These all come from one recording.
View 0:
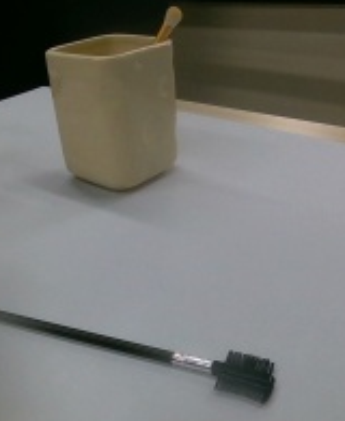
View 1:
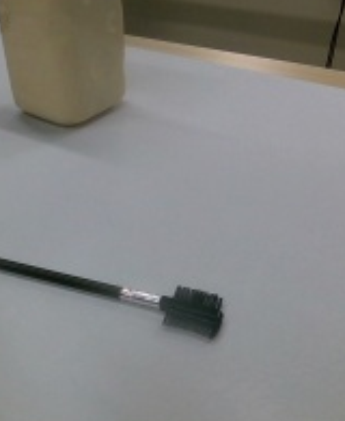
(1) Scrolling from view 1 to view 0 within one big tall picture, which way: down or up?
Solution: up
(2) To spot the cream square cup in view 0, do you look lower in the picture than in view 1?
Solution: yes
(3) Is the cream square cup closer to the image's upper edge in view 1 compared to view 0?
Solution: yes
